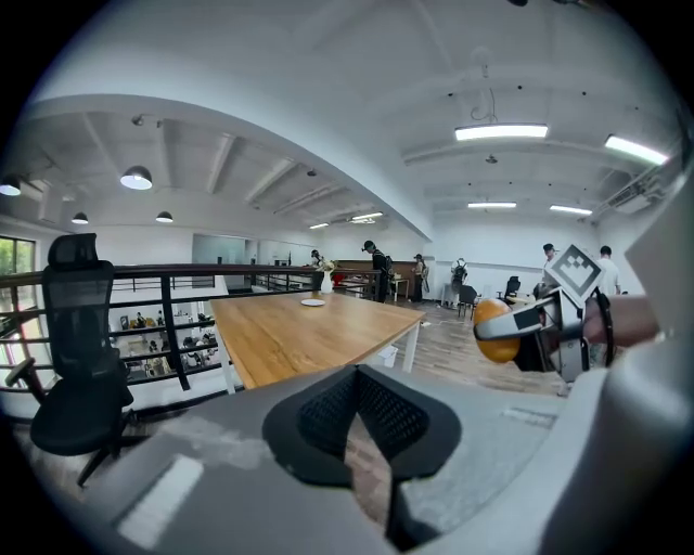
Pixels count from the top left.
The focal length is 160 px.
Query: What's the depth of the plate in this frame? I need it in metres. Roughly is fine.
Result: about 1.0 meters
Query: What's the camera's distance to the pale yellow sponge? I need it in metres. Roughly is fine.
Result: no pale yellow sponge in this image
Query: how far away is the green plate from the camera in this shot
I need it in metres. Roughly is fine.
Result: not in this picture
